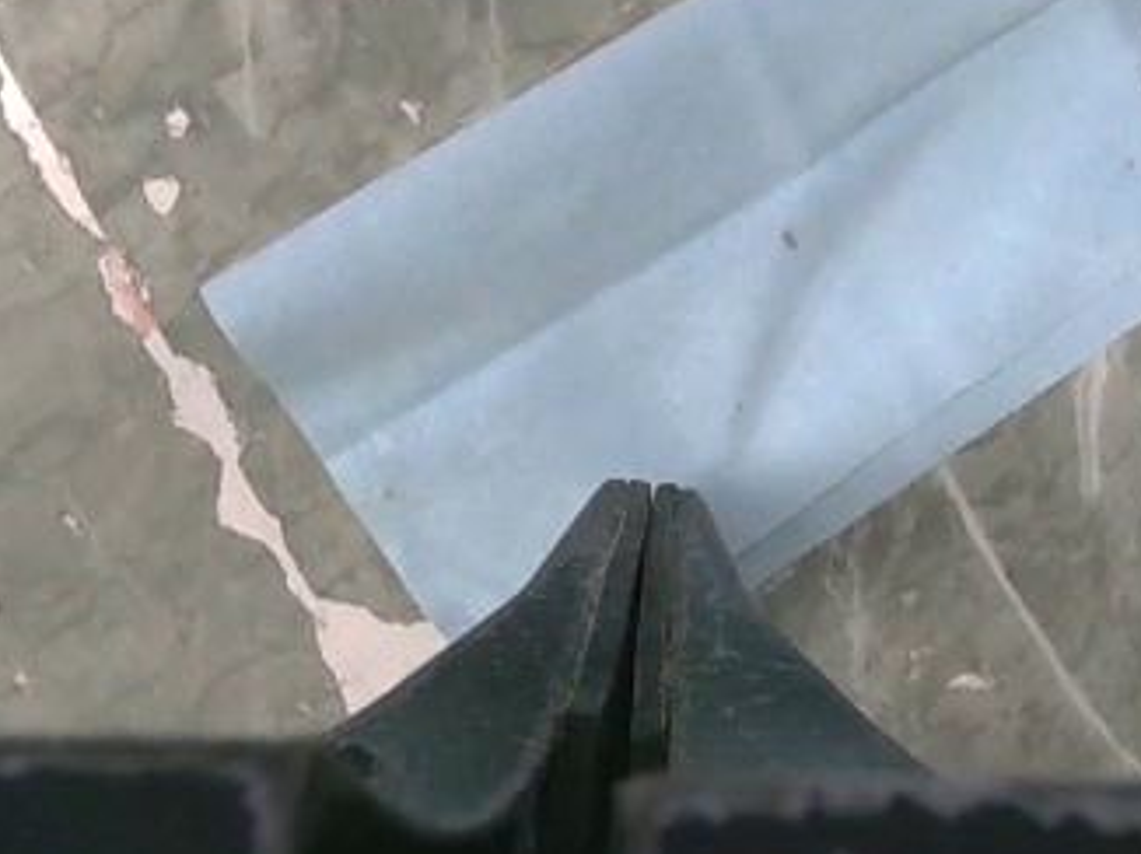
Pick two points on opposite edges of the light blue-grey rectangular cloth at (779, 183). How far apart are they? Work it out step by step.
True size ~ 6.8 cm
Edge pixels: (675, 5), (941, 457)
Size in the image = sqrt((941 - 675)**2 + (457 - 5)**2) = 524 px
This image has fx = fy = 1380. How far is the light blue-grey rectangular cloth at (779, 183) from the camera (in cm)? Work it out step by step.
Distance from the camera = focal length * true size / size in the image = 1380 * 6.8 / 524 = 17.9 cm
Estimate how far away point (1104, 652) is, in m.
0.191
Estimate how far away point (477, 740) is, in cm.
8.0
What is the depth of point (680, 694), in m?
0.088
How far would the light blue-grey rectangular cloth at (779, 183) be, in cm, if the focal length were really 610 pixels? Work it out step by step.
Distance from the camera = focal length * true size / size in the image = 610 * 6.8 / 524 = 7.9 cm
